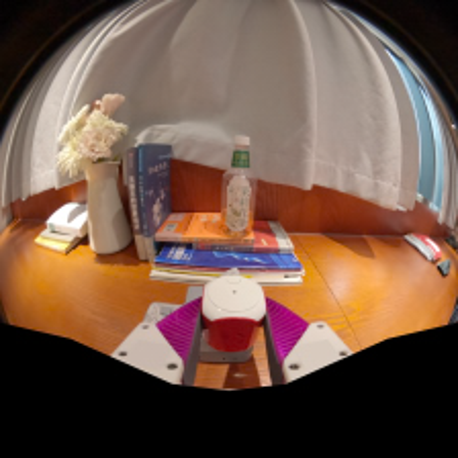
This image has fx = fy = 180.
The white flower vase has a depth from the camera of 35.1 cm.
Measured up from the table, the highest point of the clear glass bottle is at 23.9 cm.
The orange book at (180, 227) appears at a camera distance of 39.5 cm.
